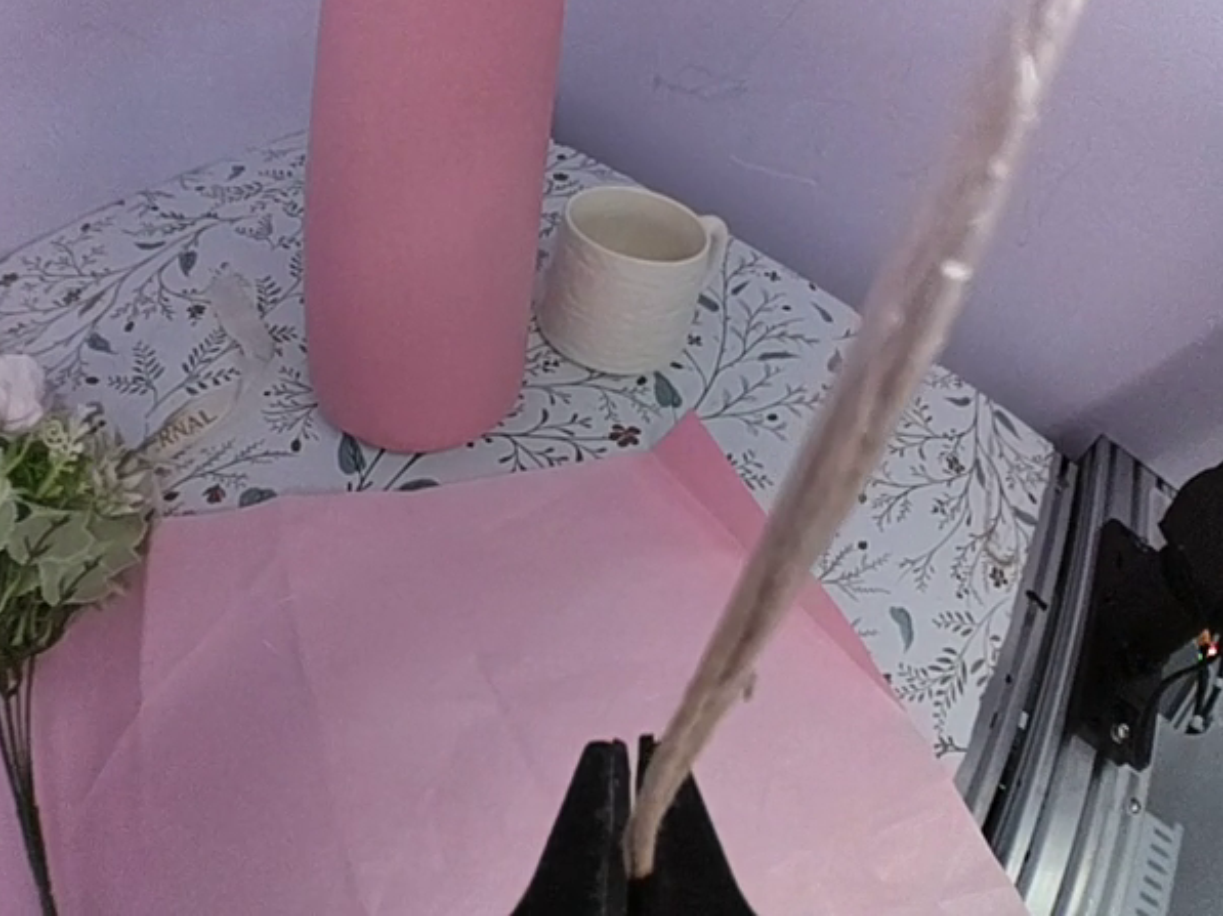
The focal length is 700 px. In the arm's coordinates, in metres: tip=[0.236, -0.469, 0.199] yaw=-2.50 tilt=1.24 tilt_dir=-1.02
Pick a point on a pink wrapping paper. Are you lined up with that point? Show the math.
Pink wrapping paper: pixel (347, 695)
Spot straight below the gripper: (511, 889)
Error right in the picture ≈ -0.075 m
Error up in the picture ≈ 0.071 m
Picture right, in the arm's axes = (cos(yaw), sin(yaw)) = (cos(-2.50), sin(-2.50)) = (-0.801, -0.598)
Picture up, in the arm's axes = (-sin(yaw), cos(yaw)) = (0.598, -0.801)
Move = error right × picture right + error up × picture up = -0.075 × (-0.801, -0.598) + 0.071 × (0.598, -0.801) = (0.103, -0.012) m
Target = tip + move = (0.236, -0.469) + (0.103, -0.012) = (0.339, -0.481) m
Length of the move = √(0.103² + (-0.012)²) = 0.104 m
Lined up (within 0.02 m)? 0.104 ≥ 0.02, so no
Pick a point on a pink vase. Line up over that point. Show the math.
Pink vase: pixel (439, 33)
Spot straight below the gripper: (511, 889)
Error right in the picture ≈ -0.077 m
Error up in the picture ≈ 0.213 m
Picture right, in the arm's axes = (cos(yaw), sin(yaw)) = (cos(-2.50), sin(-2.50)) = (-0.801, -0.598)
Picture up, in the arm's axes = (-sin(yaw), cos(yaw)) = (0.598, -0.801)
Move = error right × picture right + error up × picture up = -0.077 × (-0.801, -0.598) + 0.213 × (0.598, -0.801) = (0.189, -0.125) m
Target = tip + move = (0.236, -0.469) + (0.189, -0.125) = (0.425, -0.594) m
Length of the move = √(0.189² + (-0.125)²) = 0.227 m
Lined up before moving (within 0.02 m)? 0.227 ≥ 0.02, so no
